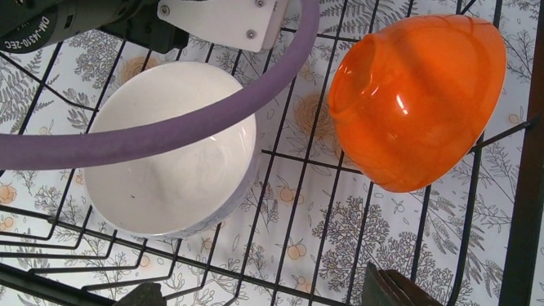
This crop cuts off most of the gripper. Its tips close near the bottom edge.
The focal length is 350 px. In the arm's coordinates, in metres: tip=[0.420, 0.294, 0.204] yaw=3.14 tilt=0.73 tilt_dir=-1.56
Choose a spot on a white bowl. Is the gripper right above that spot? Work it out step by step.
White bowl: pixel (172, 186)
Going straight down, the gripper lands at: (269, 287)
Error right in the image ≈ -0.074 m
Error up in the image ≈ 0.076 m
Image right, in the arm's axes = (cos(yaw), sin(yaw)) = (cos(3.14), sin(3.14)) = (-1.000, 0.002)
Image up, in the arm's axes = (-sin(yaw), cos(yaw)) = (-0.002, -1.000)
Move = error right × image right + error up × image up = -0.074 × (-1.000, 0.002) + 0.076 × (-0.002, -1.000) = (0.074, -0.076) m
Goal = tip + move = (0.420, 0.294) + (0.074, -0.076) = (0.494, 0.218) m
Length of the move = √(0.074² + (-0.076)²) = 0.106 m
Lined up (within 0.02 m)? 0.106 ≥ 0.02, so no
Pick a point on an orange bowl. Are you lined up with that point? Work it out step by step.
Orange bowl: pixel (413, 100)
Going straight down, the gripper lands at: (269, 287)
Error right in the image ≈ 0.080 m
Error up in the image ≈ 0.098 m
Image right, in the arm's axes = (cos(yaw), sin(yaw)) = (cos(3.14), sin(3.14)) = (-1.000, 0.002)
Image up, in the arm's axes = (-sin(yaw), cos(yaw)) = (-0.002, -1.000)
Move = error right × image right + error up × image up = 0.080 × (-1.000, 0.002) + 0.098 × (-0.002, -1.000) = (-0.080, -0.098) m
Goal = tip + move = (0.420, 0.294) + (-0.080, -0.098) = (0.340, 0.196) m
Length of the move = √((-0.080)² + (-0.098)²) = 0.127 m
Lined up (within 0.02 m)? 0.127 ≥ 0.02, so no
